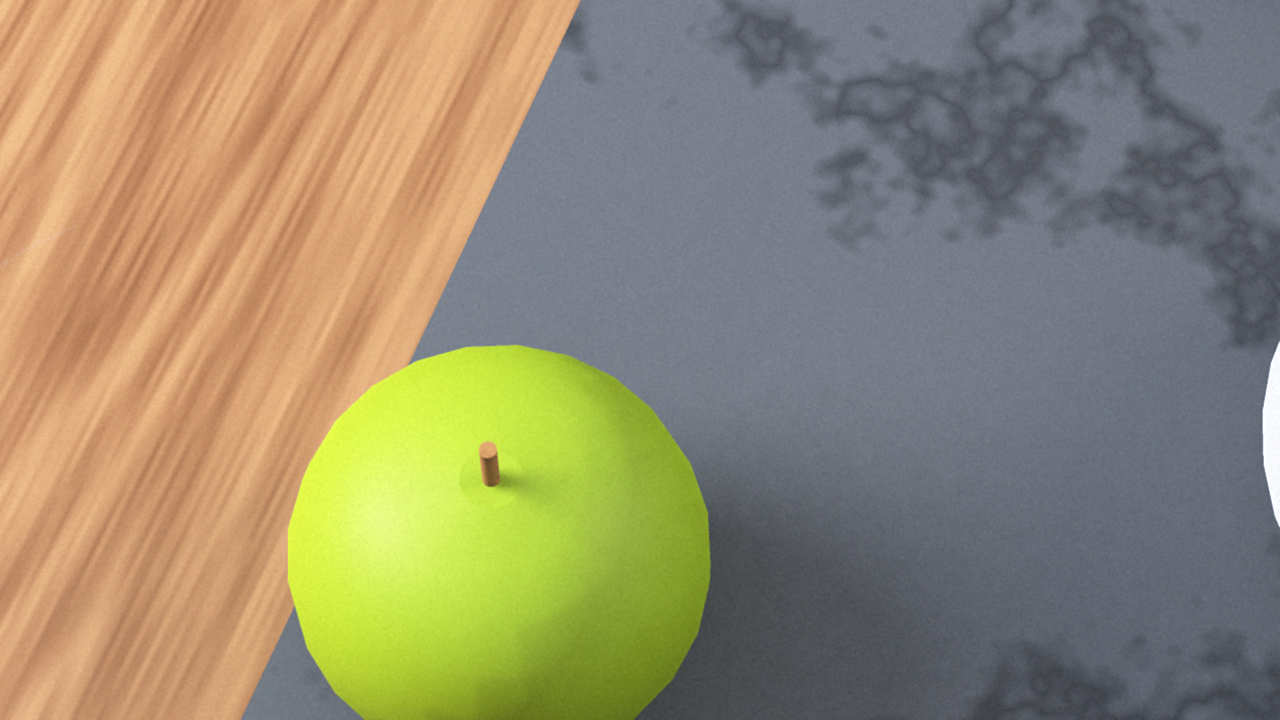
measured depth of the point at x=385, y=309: 531 mm.
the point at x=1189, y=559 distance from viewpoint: 512 mm.
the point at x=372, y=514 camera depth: 458 mm.
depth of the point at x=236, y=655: 506 mm.
